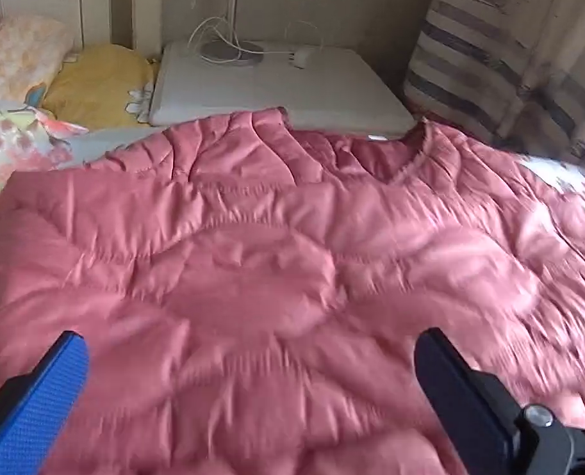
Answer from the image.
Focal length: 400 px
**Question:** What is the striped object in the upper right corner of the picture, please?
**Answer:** It looks like a hanging curtain or piece of fabric with grey and brown stripes.

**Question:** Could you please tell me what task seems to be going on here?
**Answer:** The gripper seems to be handling or folding a quilted garment.

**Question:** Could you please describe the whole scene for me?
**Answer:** A pink quilted garment is spread out across most of the view, with two gripper fingers reaching in from the lower corners. Behind it are a yellow pillow, a white surface with a coiled white cable on it, and a striped grey curtain. Some floral fabric can also be seen at the left.

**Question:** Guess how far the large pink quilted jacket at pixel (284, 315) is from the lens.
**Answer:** About 20.9 cm

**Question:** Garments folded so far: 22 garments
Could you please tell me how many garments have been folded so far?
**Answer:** So far, 22 garments have been folded.

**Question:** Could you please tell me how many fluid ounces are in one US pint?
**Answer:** There are 16 US fluid ounces in one US pint.

